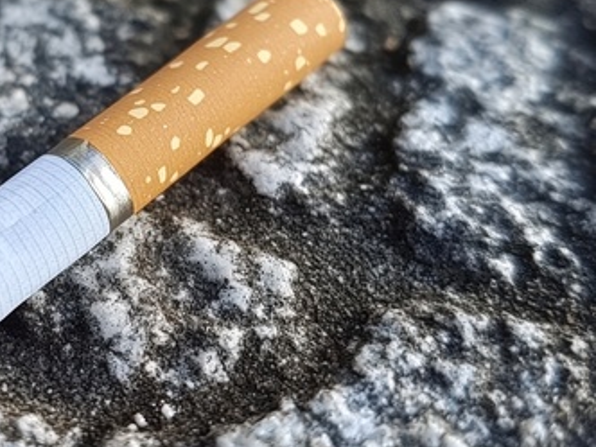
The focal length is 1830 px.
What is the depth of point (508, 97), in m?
0.17
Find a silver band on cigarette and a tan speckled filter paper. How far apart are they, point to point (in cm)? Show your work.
Silver band on cigarette: at (97, 178), depth ~ 14.9 cm
Tan speckled filter paper: at (218, 87), depth ~ 15.8 cm
Gap in the image plane ~ 1.3 cm
Depth gap = 15.8 - 14.9 = 0.9 cm
Distance = sqrt(gap in the image plane**2 + depth gap**2) = sqrt(1.3**2 + 0.9**2) = 1.6 cm
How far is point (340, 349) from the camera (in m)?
0.15
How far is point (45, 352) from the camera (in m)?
0.15
